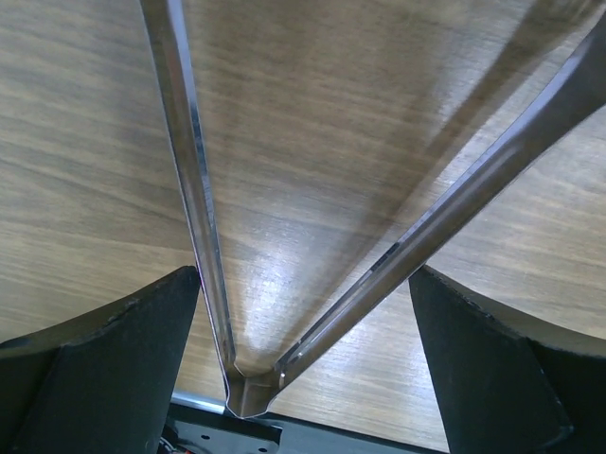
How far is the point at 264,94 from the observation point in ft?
0.41

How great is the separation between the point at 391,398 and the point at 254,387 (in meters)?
0.08

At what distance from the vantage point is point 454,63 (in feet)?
0.38

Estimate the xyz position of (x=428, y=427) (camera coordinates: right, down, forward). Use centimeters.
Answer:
(8.0, 12.9, 23.9)

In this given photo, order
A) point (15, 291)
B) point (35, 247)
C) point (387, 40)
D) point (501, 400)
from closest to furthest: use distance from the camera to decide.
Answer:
1. point (501, 400)
2. point (387, 40)
3. point (35, 247)
4. point (15, 291)

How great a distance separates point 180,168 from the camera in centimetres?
14.2

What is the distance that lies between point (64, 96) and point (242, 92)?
6.5 centimetres

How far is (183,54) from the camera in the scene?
0.12 meters

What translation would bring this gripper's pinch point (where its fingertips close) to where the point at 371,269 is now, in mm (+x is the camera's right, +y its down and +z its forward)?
(31, 0, 15)

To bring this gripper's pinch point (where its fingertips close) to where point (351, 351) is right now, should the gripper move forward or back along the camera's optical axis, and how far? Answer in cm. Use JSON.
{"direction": "forward", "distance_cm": 5.0}

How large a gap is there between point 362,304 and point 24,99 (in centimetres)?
15.8

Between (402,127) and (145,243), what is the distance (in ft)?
0.40

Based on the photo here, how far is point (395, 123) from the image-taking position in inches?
4.99

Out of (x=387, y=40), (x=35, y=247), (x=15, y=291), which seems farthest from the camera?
(x=15, y=291)

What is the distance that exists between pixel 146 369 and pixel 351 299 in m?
0.10

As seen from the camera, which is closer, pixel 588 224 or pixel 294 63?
pixel 294 63

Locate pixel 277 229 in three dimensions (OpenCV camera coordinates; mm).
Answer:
(-12, 0, 156)

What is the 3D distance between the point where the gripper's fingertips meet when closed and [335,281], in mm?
27

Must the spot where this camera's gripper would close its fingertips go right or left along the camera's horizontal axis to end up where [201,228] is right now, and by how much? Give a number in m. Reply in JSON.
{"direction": "left", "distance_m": 0.043}

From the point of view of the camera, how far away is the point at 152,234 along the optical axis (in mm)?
163

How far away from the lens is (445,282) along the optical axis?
121 millimetres

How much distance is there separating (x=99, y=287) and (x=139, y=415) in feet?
0.35

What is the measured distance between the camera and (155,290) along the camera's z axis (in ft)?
0.37

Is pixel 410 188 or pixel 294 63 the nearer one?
pixel 294 63

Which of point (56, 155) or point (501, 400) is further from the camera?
point (56, 155)

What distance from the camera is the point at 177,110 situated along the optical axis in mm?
129

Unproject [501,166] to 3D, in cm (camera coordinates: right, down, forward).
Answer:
(6.9, -2.2, 12.9)
